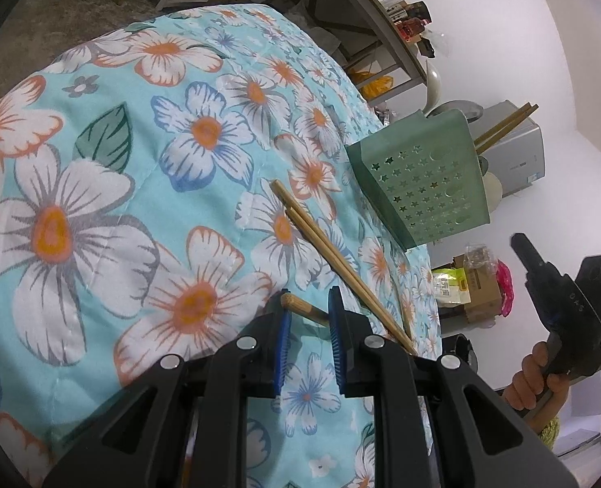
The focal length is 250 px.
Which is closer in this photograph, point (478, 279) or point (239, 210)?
point (239, 210)

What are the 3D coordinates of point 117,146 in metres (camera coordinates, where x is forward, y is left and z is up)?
(0.070, 0.070, 0.036)

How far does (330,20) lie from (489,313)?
239.9 cm

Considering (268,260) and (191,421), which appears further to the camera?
(268,260)

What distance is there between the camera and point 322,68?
29.5cm

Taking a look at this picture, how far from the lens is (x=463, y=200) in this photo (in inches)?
10.14

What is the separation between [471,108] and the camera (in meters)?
0.178

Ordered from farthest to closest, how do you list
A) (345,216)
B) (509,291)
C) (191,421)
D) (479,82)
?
(479,82), (509,291), (345,216), (191,421)

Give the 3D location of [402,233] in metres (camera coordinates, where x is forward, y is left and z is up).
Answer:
(0.327, -0.141, 0.013)

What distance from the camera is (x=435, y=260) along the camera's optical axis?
2115mm

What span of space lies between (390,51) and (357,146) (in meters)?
1.188

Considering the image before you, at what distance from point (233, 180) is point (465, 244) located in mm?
2407

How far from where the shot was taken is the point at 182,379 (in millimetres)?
62

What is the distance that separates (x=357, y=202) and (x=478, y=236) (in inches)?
90.23

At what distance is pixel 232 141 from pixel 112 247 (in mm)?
84

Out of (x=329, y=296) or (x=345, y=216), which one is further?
(x=345, y=216)

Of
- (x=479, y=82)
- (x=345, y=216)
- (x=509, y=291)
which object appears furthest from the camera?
(x=479, y=82)

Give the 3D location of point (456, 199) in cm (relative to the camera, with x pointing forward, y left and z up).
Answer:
(25.9, -19.0, 5.3)

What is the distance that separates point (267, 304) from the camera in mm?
112

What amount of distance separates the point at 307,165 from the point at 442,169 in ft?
0.527

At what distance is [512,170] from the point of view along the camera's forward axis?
1522mm

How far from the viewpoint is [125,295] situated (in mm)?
65

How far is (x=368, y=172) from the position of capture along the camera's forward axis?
256 millimetres
